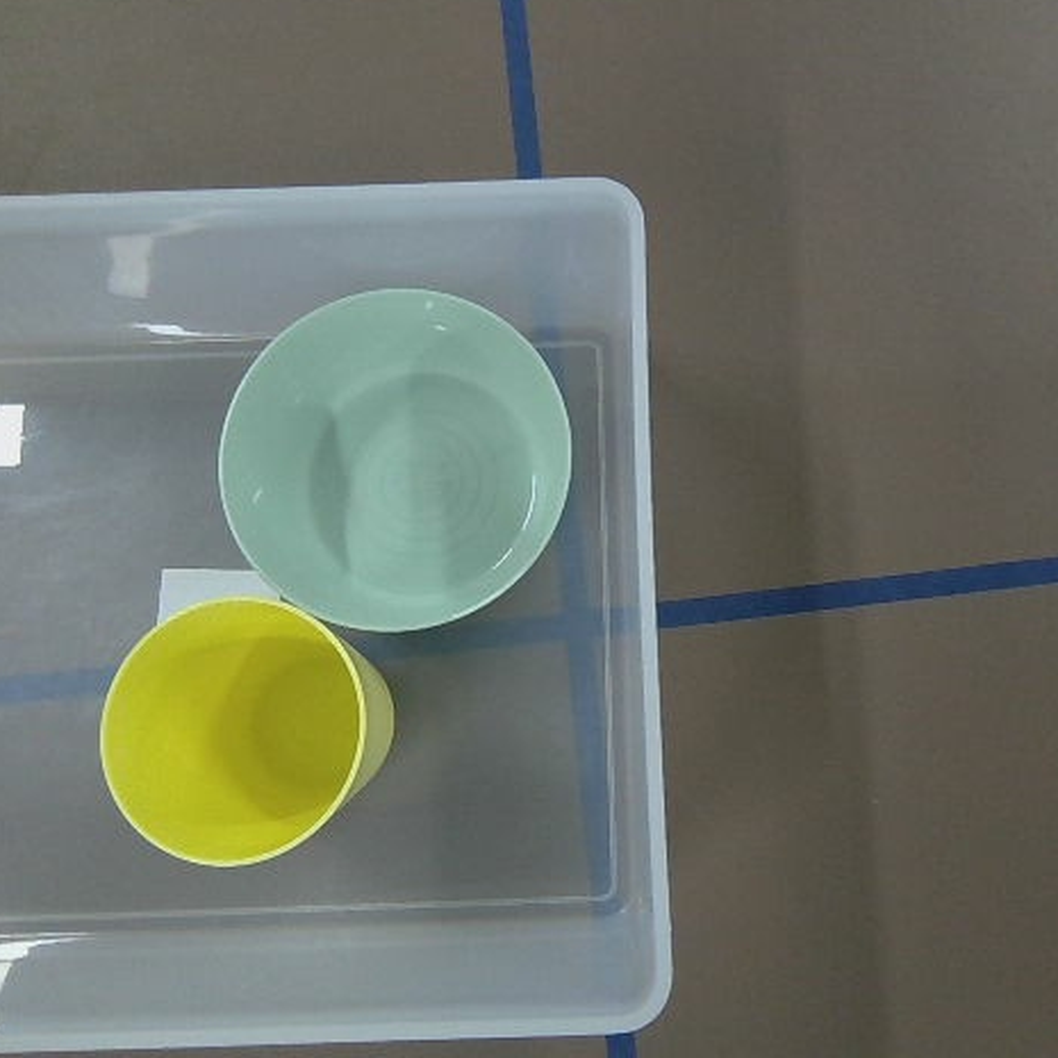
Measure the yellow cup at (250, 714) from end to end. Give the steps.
Physical span ~ 9.2 cm
Edge pixels: (137, 828), (331, 634)
Apparent span = sqrt((331 - 137)**2 + (828 - 634)**2) = 274 px
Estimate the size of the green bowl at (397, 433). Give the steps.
Physical span ~ 12.2 cm
Edge pixels: (219, 460), (569, 460)
Apparent span = 569 - 219 = 350 px
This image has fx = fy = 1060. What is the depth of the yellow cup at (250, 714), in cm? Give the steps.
Depth = focal length * physical span / apparent span = 1060 * 9.2 / 274 = 35.6 cm
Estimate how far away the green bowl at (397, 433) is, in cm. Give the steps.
Depth = focal length * physical span / apparent span = 1060 * 12.2 / 350 = 36.9 cm
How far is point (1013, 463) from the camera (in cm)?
40.9
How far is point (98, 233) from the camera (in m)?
0.325
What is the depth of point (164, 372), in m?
0.410
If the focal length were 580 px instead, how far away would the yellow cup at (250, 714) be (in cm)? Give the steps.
Depth = focal length * physical span / apparent span = 580 * 9.2 / 274 = 19.5 cm
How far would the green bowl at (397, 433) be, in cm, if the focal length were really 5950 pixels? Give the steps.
Depth = focal length * physical span / apparent span = 5950 * 12.2 / 350 = 207.4 cm
